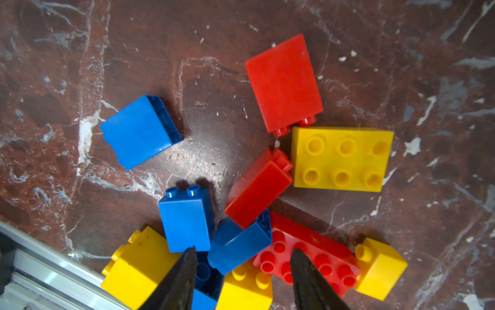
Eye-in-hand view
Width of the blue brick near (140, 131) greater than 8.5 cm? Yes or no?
No
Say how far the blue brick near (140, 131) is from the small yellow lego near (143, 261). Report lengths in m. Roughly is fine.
Best guess: 0.08 m.
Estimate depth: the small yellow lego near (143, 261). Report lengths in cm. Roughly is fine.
I'd estimate 12 cm.
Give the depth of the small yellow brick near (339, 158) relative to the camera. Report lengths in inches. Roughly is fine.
Its depth is about 4 in.
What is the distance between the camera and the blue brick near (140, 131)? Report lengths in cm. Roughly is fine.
Close to 11 cm.
